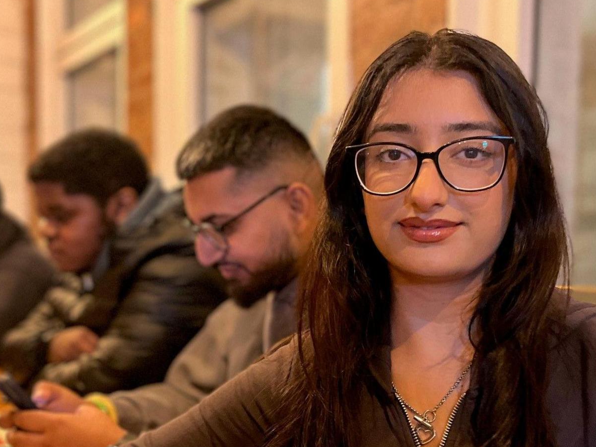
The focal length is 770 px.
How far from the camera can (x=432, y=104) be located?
0.86 m

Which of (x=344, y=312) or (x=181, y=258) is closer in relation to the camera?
(x=344, y=312)

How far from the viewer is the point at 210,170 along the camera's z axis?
5.02 feet

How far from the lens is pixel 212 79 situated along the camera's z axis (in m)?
3.25

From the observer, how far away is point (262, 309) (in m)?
1.51

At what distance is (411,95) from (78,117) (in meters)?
4.06

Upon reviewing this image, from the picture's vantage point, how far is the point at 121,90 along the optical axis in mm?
3685

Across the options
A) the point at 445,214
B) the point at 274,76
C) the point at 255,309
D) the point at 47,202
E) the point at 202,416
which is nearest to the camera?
the point at 445,214

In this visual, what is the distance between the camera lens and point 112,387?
1757mm

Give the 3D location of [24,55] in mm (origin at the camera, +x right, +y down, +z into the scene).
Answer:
(-1714, -1050, 4939)

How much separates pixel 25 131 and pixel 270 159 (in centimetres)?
381

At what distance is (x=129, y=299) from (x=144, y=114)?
67.8 inches

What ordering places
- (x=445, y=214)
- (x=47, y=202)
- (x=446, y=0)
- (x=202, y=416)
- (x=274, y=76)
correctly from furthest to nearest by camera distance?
(x=274, y=76)
(x=47, y=202)
(x=446, y=0)
(x=202, y=416)
(x=445, y=214)

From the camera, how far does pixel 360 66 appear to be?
7.03 feet

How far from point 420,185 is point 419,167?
3 cm

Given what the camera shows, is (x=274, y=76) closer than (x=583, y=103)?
No

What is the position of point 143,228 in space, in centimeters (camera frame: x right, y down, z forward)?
(-41, 1, 208)

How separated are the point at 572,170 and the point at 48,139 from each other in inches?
139

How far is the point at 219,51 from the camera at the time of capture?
128 inches

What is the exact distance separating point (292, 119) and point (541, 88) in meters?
1.08

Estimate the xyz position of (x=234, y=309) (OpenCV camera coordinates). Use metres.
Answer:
(-0.13, 0.18, 1.61)

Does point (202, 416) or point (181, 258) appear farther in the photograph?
point (181, 258)

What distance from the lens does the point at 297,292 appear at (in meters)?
1.26
